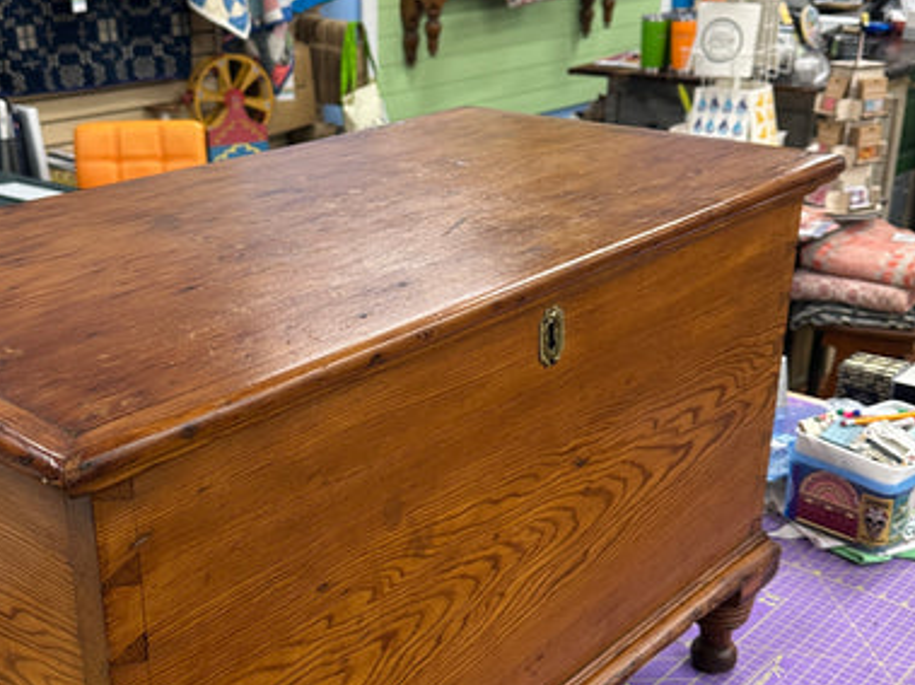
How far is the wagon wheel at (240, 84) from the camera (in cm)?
388.1
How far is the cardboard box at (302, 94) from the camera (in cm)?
427.0
